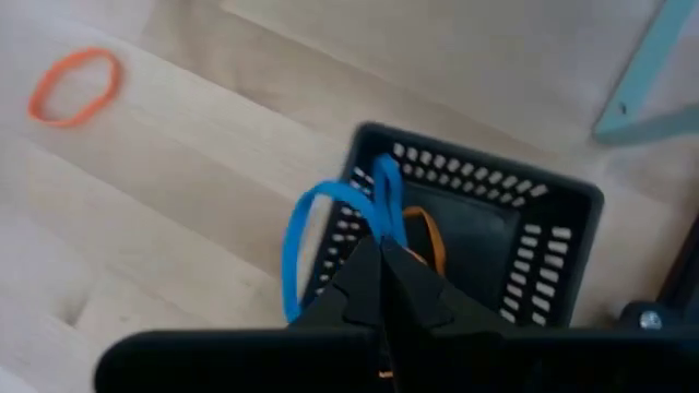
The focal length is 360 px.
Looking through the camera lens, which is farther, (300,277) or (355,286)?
(300,277)

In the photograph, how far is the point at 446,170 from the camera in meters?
0.18

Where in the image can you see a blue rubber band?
(297,246)

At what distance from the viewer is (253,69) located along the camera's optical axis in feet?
0.76

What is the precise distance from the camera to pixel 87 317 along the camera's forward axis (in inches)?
9.21

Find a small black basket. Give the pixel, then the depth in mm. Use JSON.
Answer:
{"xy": [497, 257], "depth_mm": 203}

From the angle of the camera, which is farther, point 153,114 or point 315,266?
point 153,114

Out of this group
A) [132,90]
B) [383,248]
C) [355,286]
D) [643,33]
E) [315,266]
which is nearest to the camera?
[355,286]

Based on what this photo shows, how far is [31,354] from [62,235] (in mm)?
81

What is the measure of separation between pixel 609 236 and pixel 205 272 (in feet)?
0.80

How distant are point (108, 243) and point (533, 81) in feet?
0.95

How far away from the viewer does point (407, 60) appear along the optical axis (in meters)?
0.22

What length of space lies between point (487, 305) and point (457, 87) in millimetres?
130

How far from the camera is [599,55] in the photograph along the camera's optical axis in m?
0.21

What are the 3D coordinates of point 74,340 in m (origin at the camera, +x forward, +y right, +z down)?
(0.234, -0.182, 0.097)

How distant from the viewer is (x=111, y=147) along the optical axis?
9.49 inches

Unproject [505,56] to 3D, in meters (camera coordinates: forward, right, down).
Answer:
(0.214, 0.095, -0.084)

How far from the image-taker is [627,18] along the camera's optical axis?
207mm

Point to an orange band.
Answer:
(433, 230)

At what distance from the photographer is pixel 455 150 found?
0.16 m
